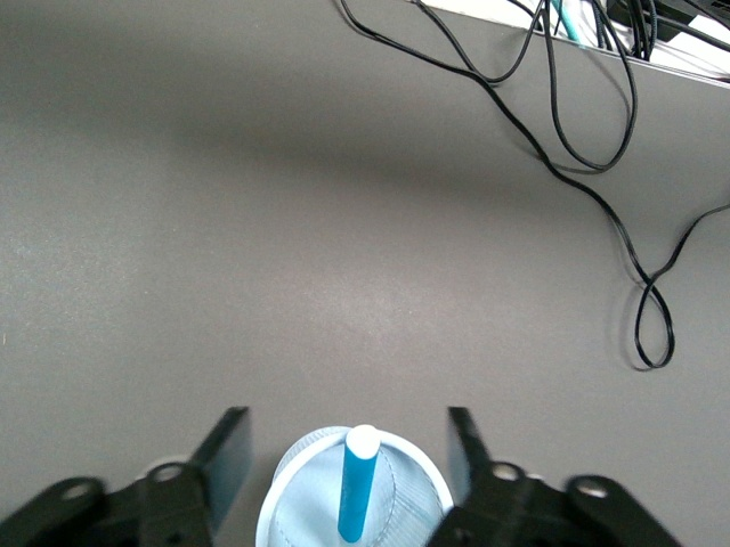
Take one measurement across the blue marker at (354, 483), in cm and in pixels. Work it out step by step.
True size ≈ 1.3 cm
Edge pixels: (342, 482), (371, 485)
Size in the image = √((371 − 342)² + (485 − 482)²) = 29 px
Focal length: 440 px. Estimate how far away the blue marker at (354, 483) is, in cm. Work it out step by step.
Distance = focal length × true size / size in the image = 440 × 1.3 / 29 = 19.7 cm
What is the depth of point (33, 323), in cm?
27.2
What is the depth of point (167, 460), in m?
0.267
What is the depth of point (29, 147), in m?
0.301
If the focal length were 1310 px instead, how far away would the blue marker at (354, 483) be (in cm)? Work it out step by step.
Distance = focal length × true size / size in the image = 1310 × 1.3 / 29 = 58.7 cm
